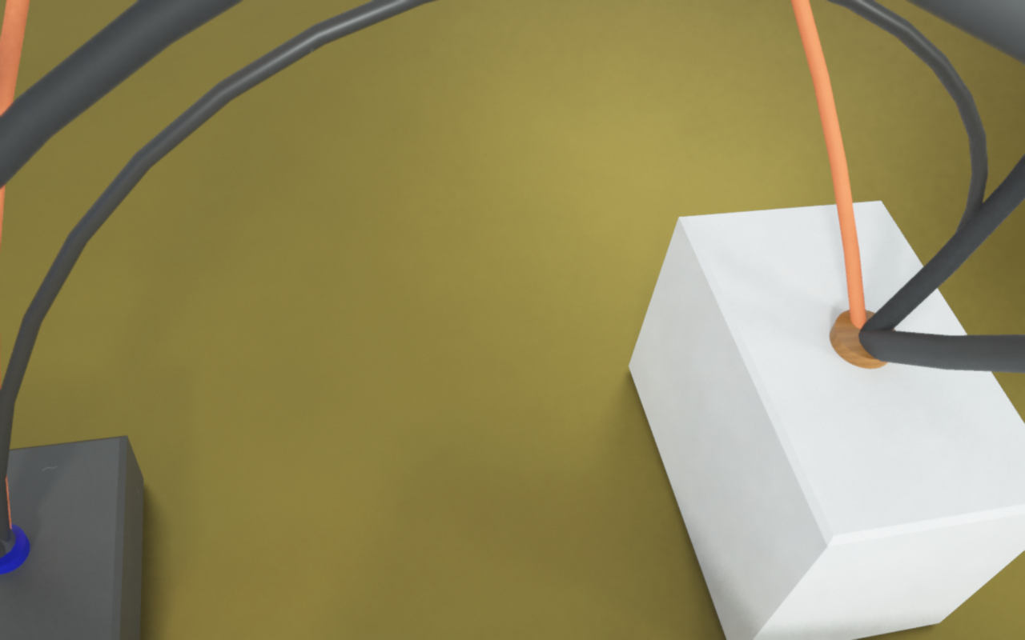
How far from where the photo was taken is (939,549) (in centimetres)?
28.1

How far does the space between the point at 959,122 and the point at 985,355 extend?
1.130 feet

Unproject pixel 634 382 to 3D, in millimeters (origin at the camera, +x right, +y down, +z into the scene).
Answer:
(51, 26, 399)

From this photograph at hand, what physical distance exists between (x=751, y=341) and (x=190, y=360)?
222mm

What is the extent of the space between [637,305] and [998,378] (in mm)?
164

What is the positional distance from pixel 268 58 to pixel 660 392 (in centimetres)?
22.9

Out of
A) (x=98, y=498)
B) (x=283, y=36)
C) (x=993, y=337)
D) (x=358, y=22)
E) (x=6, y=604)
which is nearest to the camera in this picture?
(x=358, y=22)

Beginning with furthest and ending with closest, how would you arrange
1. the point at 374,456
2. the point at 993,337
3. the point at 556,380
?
the point at 556,380, the point at 374,456, the point at 993,337

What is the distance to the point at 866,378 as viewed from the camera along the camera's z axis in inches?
11.65

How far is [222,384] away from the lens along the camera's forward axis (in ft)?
1.24

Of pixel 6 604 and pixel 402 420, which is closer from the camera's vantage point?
pixel 6 604

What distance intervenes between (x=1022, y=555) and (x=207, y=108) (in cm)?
34.2

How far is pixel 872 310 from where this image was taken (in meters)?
0.32

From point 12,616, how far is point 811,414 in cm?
24.4

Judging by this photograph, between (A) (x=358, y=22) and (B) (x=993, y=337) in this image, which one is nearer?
(A) (x=358, y=22)

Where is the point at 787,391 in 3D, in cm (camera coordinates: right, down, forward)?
(8.4, 2.2, 28.9)

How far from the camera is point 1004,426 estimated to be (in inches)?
11.40

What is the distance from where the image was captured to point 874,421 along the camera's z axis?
0.29m

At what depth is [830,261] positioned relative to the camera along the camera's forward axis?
1.074ft

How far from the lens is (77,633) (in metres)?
0.28

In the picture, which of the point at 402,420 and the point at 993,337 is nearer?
the point at 993,337

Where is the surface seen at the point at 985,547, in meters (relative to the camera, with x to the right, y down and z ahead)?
(0.144, 0.069, 0.289)

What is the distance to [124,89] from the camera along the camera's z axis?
0.49m
